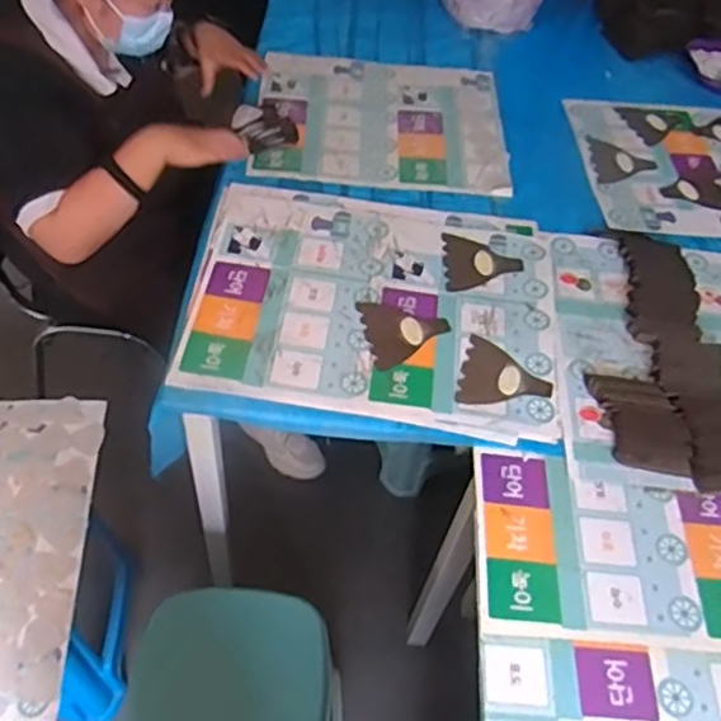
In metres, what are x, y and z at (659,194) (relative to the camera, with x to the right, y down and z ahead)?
(0.521, -0.289, 1.276)

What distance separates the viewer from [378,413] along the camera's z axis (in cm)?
96.8

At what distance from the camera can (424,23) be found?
1.54 m

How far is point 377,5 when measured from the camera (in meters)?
1.58

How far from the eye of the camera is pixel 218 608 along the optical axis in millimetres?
1021

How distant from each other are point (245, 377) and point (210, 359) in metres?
0.05

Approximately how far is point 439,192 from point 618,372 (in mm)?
437

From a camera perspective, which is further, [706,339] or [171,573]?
[171,573]

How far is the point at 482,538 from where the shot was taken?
88.2 centimetres

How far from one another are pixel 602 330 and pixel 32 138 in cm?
96.2

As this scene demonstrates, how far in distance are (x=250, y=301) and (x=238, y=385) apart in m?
0.14

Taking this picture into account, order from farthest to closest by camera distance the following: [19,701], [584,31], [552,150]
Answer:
[584,31] → [552,150] → [19,701]

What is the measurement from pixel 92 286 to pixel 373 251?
59.1 cm

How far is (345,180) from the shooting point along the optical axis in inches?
49.13

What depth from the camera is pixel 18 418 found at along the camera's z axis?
1273 millimetres

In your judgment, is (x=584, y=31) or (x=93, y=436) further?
(x=584, y=31)

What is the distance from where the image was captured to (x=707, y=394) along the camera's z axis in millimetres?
996

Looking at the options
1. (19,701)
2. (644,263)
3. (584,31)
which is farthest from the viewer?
(584,31)

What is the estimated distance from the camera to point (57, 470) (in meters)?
1.21

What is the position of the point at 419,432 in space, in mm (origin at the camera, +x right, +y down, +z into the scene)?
(78, 94, 964)

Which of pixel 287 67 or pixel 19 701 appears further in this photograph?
pixel 287 67

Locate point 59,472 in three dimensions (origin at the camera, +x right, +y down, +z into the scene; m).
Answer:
(-0.498, 0.186, 1.210)

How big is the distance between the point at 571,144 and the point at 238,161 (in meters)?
0.61
